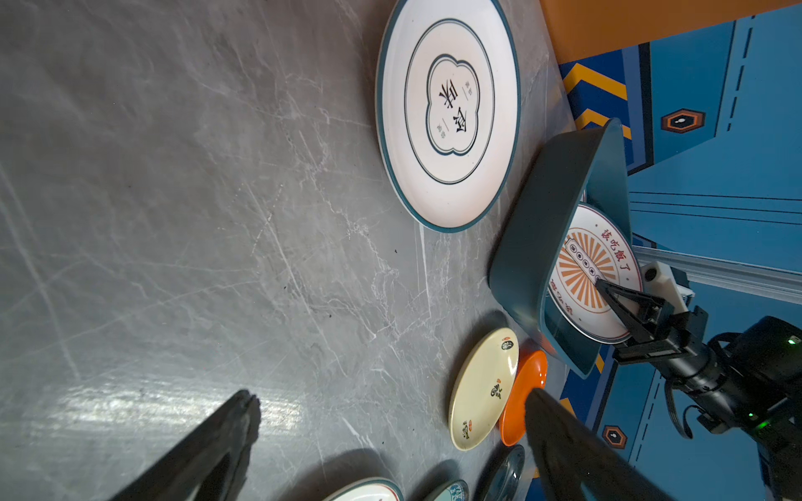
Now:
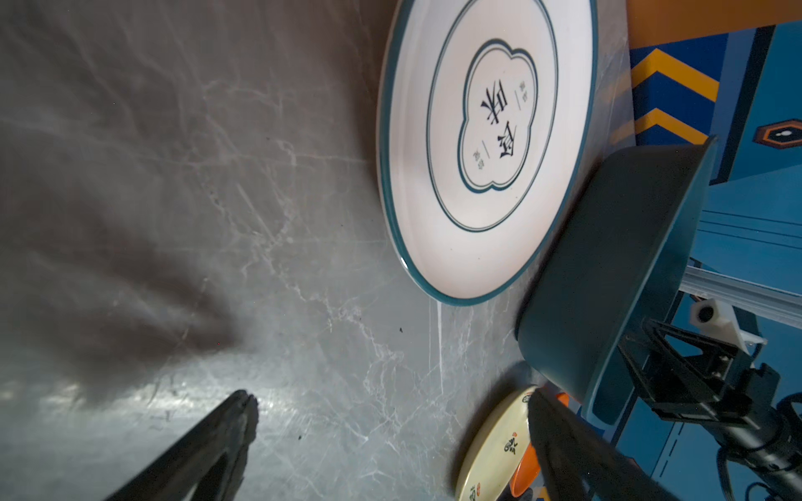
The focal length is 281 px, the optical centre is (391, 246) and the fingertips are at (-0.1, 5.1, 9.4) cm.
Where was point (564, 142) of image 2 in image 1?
[504, 124]
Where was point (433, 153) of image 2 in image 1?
[409, 123]
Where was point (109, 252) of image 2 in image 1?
[239, 159]
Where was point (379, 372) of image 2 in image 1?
[382, 281]
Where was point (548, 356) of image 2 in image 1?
[512, 291]
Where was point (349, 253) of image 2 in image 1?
[360, 185]
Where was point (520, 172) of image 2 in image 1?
[474, 144]
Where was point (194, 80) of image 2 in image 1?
[282, 72]
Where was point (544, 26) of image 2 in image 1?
[478, 47]
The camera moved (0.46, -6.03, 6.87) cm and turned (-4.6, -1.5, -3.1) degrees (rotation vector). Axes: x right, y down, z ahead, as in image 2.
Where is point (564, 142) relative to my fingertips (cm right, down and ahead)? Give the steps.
Same point in image 1: (504, 124)
Lens distortion: small, but non-square pixels can throw off triangulation
Depth ≈ 19.8 cm
Right of the camera ≈ 12.3 cm
Down from the camera ≈ -6.8 cm
From the fingertips = (right, down, depth) − fingertips = (12.3, -6.8, 19.8) − (-0.1, 5.1, 9.4) = (12.4, -11.9, 10.4) cm
If I closed now, would that point be between the fingertips? no
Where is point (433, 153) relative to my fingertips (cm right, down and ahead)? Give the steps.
Same point in image 1: (409, 123)
Lens distortion: small, but non-square pixels can throw off triangulation
Depth ≈ 13.4 cm
Right of the camera ≈ 2.0 cm
Down from the camera ≈ -4.1 cm
From the fingertips = (right, down, depth) − fingertips = (2.0, -4.1, 13.4) − (-0.1, 5.1, 9.4) = (2.1, -9.2, 4.0) cm
If I closed now, would that point be between the fingertips? no
